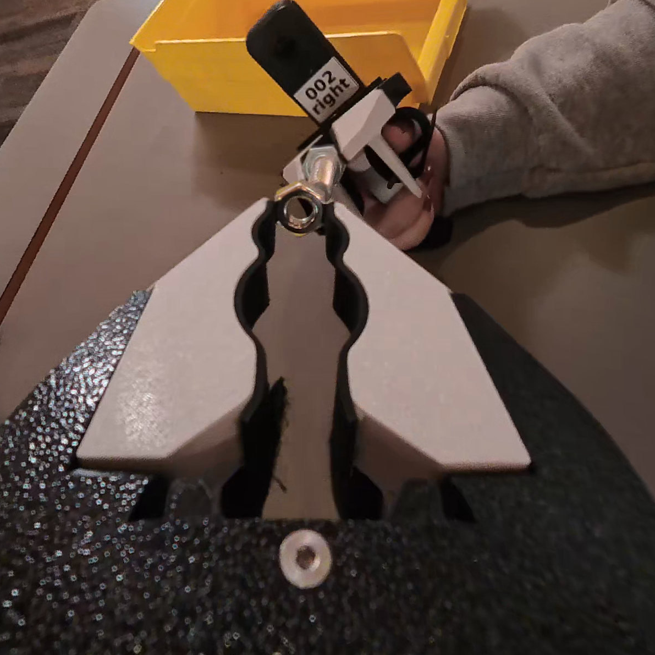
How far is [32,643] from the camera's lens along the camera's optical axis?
48 mm

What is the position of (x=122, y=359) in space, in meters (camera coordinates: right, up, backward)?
(-0.037, -0.005, -0.079)

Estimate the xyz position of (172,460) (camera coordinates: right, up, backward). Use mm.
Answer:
(-23, -18, -66)

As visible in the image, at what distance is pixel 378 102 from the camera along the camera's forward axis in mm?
200

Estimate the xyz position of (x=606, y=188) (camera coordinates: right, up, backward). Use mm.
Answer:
(199, 103, -319)

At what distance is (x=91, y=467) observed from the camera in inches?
2.57

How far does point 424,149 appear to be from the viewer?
24.5 cm

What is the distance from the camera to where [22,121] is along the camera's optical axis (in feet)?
1.882

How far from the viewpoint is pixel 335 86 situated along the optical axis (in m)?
0.292

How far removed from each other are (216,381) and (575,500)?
0.178 ft

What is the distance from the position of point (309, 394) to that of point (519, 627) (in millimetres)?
277

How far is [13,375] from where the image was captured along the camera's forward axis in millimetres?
401

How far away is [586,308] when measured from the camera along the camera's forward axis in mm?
299

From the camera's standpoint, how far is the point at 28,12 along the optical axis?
2.275 m
